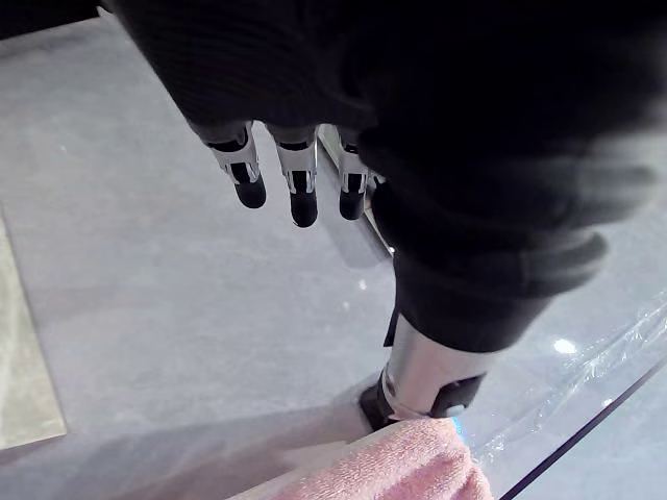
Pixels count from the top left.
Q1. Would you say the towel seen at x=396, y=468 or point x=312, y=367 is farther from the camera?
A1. Point x=312, y=367

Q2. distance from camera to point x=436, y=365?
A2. Approximately 11.1 centimetres

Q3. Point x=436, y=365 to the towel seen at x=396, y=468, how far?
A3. Approximately 14.1 centimetres

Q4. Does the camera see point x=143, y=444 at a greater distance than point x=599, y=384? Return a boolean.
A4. False

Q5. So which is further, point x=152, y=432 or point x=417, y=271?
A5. Point x=152, y=432

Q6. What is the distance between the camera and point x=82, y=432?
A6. Approximately 21.8 centimetres

